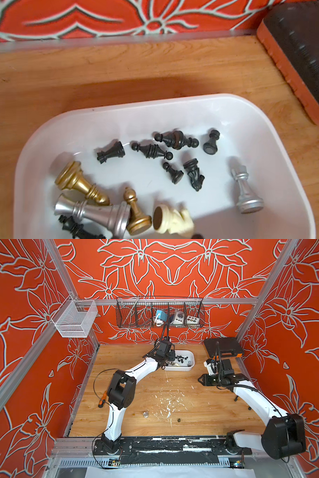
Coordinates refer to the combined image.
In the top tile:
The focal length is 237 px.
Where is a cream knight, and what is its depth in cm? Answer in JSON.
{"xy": [173, 218], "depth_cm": 23.1}
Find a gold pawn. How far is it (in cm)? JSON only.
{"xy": [134, 211], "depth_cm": 22.4}
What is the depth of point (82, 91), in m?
0.291
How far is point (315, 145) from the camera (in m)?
0.341
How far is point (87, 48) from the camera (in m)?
0.320
